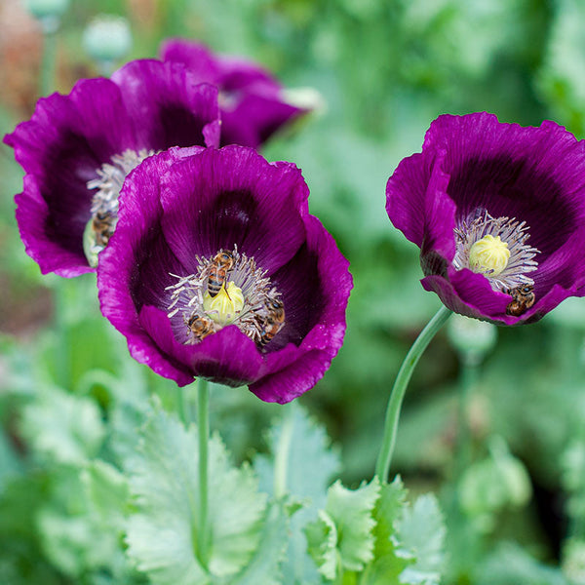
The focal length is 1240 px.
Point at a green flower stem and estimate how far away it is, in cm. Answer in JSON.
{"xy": [203, 468], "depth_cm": 36.8}
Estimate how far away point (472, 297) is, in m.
0.343
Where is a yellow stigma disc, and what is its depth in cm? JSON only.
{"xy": [224, 304], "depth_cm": 38.1}
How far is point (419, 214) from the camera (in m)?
0.355
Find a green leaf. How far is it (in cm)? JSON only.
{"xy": [179, 506], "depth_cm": 39.2}
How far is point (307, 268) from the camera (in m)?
0.373
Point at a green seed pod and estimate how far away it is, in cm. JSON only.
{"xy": [471, 337], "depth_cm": 53.8}
